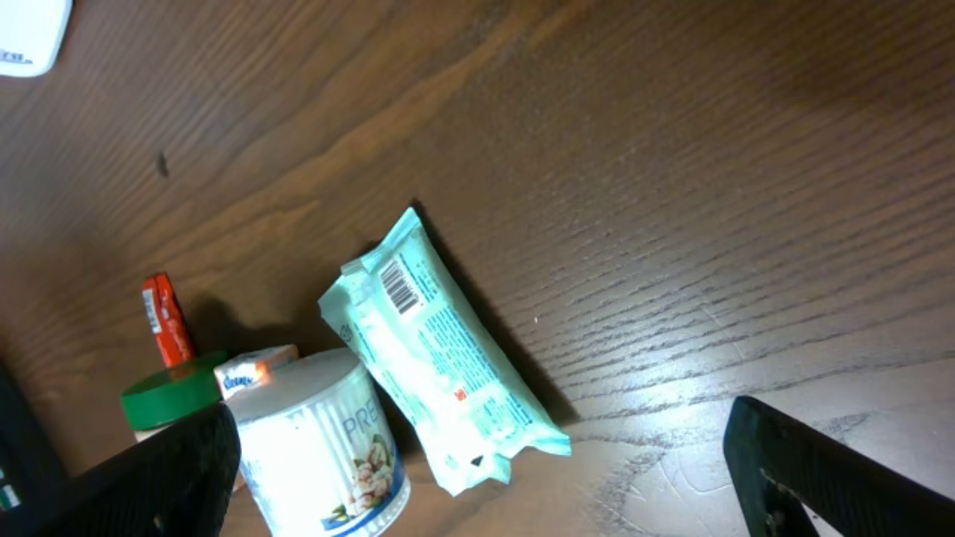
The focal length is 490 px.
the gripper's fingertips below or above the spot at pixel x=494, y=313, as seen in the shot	Below.
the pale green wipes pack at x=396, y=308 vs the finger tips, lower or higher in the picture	Higher.
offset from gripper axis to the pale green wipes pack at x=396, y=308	Left by 38 mm; down by 44 mm.
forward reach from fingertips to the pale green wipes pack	132 mm.
